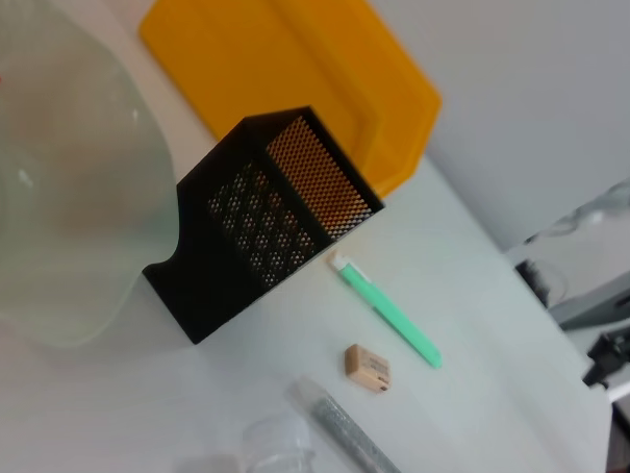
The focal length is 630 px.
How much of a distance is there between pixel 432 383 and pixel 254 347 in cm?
17.9

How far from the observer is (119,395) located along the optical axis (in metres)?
0.30

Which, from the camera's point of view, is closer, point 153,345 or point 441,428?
point 153,345

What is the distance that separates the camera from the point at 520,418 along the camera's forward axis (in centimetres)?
56.3

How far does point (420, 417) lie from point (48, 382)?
10.69 inches

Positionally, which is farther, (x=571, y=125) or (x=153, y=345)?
(x=571, y=125)

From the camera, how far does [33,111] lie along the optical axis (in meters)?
0.34

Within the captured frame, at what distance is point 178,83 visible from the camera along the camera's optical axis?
0.48m

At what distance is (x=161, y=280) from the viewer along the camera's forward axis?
34.2 cm

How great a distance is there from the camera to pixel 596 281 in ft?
8.46

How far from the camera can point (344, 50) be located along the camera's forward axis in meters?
0.53

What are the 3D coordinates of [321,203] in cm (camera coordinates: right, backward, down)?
(0.4, -36.9, -1.9)

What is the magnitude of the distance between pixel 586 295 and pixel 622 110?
1660mm

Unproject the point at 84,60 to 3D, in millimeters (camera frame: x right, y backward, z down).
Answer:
(-122, -338, -93)

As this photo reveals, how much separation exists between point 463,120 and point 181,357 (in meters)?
0.57

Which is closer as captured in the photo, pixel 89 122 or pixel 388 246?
pixel 89 122

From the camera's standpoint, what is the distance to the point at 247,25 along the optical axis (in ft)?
1.42

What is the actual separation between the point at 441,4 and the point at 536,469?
0.54 meters

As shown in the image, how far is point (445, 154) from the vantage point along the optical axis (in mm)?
823

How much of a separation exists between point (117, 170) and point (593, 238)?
2516 mm

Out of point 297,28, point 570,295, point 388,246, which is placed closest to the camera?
point 297,28

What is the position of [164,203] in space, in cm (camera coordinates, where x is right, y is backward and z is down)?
(-7.5, -31.4, -1.6)

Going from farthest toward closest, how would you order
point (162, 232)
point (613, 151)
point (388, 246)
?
point (613, 151), point (388, 246), point (162, 232)
